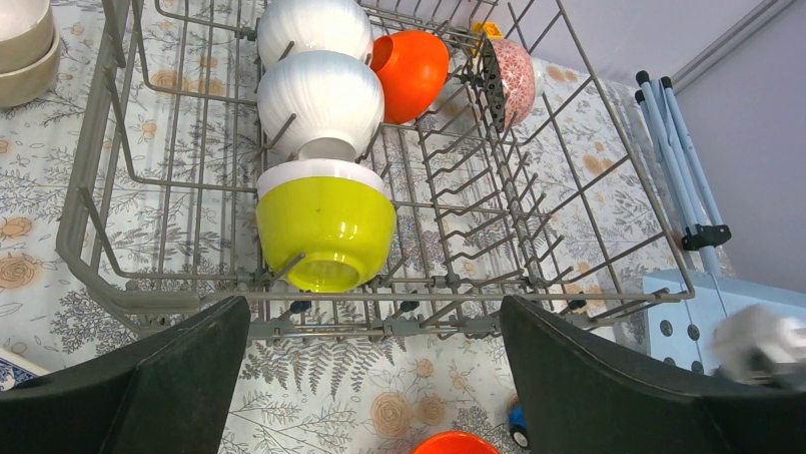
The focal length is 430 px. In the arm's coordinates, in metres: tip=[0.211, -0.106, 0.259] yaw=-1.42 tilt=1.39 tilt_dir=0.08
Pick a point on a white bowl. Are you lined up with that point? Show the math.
White bowl: at (323, 24)
Going straight down, the gripper lands at: (268, 404)
Offset right in the picture ≈ -0.012 m (measured in the arm's xy plane; from this camera angle, the point appears right of the landing spot)
Offset up in the picture ≈ 0.310 m
Picture right, in the arm's axes = (cos(yaw), sin(yaw)) = (cos(-1.42), sin(-1.42)) = (0.150, -0.989)
Picture up, in the arm's axes = (-sin(yaw), cos(yaw)) = (0.989, 0.150)
Move = offset right × picture right + offset up × picture up = -0.012 × (0.150, -0.989) + 0.310 × (0.989, 0.150) = (0.305, 0.058) m
Goal = tip + move = (0.211, -0.106) + (0.305, 0.058) = (0.516, -0.048) m
Distance to move = √(0.305² + 0.058²) = 0.310 m
Lined up (within 0.02 m)? 0.310 ≥ 0.02, so no
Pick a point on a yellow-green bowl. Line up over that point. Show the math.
Yellow-green bowl: at (326, 217)
Going straight down, the gripper lands at: (268, 404)
Offset right in the picture ≈ 0.007 m
Offset up in the picture ≈ 0.106 m
Picture right, in the arm's axes = (cos(yaw), sin(yaw)) = (cos(-1.42), sin(-1.42)) = (0.150, -0.989)
Picture up, in the arm's axes = (-sin(yaw), cos(yaw)) = (0.989, 0.150)
Move = offset right × picture right + offset up × picture up = 0.007 × (0.150, -0.989) + 0.106 × (0.989, 0.150) = (0.106, 0.009) m
Goal = tip + move = (0.211, -0.106) + (0.106, 0.009) = (0.317, -0.097) m
Distance to move = √(0.106² + 0.009²) = 0.106 m
Lined up before the move (within 0.02 m)? 0.106 ≥ 0.02, so no
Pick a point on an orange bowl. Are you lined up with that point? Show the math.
Orange bowl: at (409, 65)
Going straight down, the gripper lands at: (268, 404)
Offset right in the picture ≈ 0.089 m
Offset up in the picture ≈ 0.337 m
Picture right, in the arm's axes = (cos(yaw), sin(yaw)) = (cos(-1.42), sin(-1.42)) = (0.150, -0.989)
Picture up, in the arm's axes = (-sin(yaw), cos(yaw)) = (0.989, 0.150)
Move = offset right × picture right + offset up × picture up = 0.089 × (0.150, -0.989) + 0.337 × (0.989, 0.150) = (0.347, -0.037) m
Goal = tip + move = (0.211, -0.106) + (0.347, -0.037) = (0.558, -0.143) m
Distance to move = √(0.347² + (-0.037)²) = 0.349 m
Lined up (within 0.02 m)? 0.349 ≥ 0.02, so no
